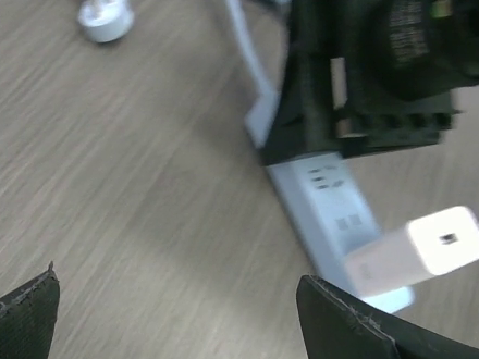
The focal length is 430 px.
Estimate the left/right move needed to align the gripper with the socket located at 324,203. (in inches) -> 3.7 right
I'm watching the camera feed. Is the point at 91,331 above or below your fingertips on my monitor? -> below
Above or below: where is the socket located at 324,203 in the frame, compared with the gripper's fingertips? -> above
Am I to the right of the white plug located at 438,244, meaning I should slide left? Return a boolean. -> false
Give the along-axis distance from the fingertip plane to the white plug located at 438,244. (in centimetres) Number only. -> 5.7
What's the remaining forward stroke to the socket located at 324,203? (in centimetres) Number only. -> 11.7
